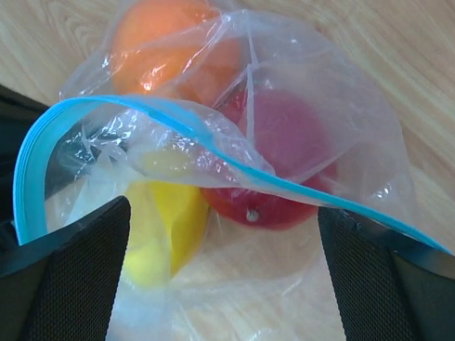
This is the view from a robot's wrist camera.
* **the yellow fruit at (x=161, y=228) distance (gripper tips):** 6.2 centimetres.
